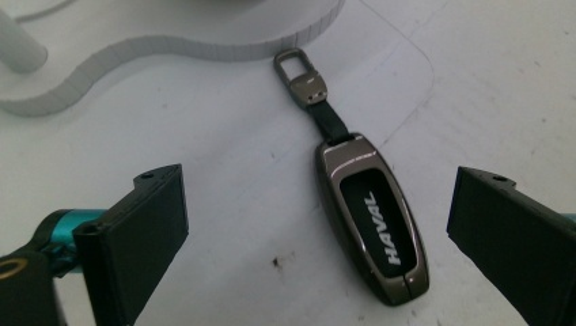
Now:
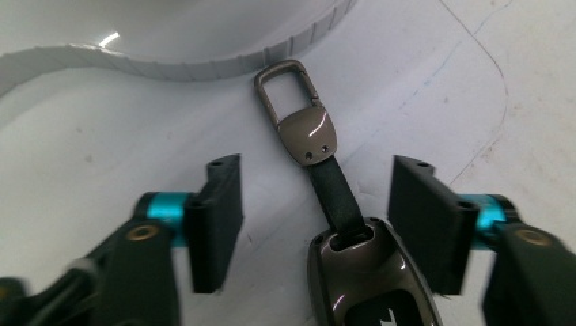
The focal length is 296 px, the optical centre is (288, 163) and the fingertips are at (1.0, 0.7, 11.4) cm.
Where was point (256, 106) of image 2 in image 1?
[275, 77]
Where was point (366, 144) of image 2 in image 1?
[346, 98]
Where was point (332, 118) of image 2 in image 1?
[323, 78]
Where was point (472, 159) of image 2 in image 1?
[416, 107]
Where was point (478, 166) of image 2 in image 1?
[421, 111]
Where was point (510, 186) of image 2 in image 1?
[443, 123]
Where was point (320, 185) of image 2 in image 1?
[319, 116]
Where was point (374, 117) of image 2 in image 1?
[350, 83]
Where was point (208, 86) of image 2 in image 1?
[244, 64]
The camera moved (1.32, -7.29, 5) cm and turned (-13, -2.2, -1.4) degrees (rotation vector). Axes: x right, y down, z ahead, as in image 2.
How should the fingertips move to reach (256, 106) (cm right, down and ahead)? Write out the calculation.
In image 1: (275, 77)
Lens distortion: small
With the camera's turn undone = (275, 77) rotated by (13, 2.2, 1.4) degrees = (289, -3)
Parallax in y = -3 − 106 = -109 px
Pixels from centre = -3 − 163 = -166 px
Depth = (focal length × move down − pixels from centre × move ahead) / parallax = (296 × (-7.29) − (-166) × 5) / (-109) = (-2157.84 − (-830)) / (-109) = -1327.84 / (-109) = 12.2 cm
Right of the camera = (x − centre x) × depth / focal length = (256 − 288) × 12.2 / 296 = -1.3 cm
Down from the camera = (y − centre y) × depth / focal length = (106 − 163) × 12.2 / 296 = -2.3 cm
From the fingertips = (right, down, depth) − fingertips = (-1.3, -2.3, 12.2) − (1.0, 0.7, 11.4) = (-2.3, -3.0, 0.8) cm
Would closing now pinch that exact spot? no
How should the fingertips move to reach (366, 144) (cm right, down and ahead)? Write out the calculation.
In image 1: (346, 98)
Lens distortion: small
With the camera's turn undone = (346, 98) rotated by (13, 2.2, 1.4) degrees = (366, 23)
Parallax in y = 23 − 144 = -121 px
Pixels from centre = 23 − 163 = -140 px
Depth = (focal length × move down − pixels from centre × move ahead) / parallax = (296 × (-7.29) − (-140) × 5) / (-121) = (-2157.84 − (-700)) / (-121) = -1457.84 / (-121) = 12.0 cm
Right of the camera = (x − centre x) × depth / focal length = (366 − 288) × 12.0 / 296 = 3.2 cm
Down from the camera = (y − centre y) × depth / focal length = (144 − 163) × 12.0 / 296 = -0.8 cm
From the fingertips = (right, down, depth) − fingertips = (3.2, -0.8, 12.0) − (1.0, 0.7, 11.4) = (2.2, -1.5, 0.6) cm
Would closing now pinch that exact spot? maybe
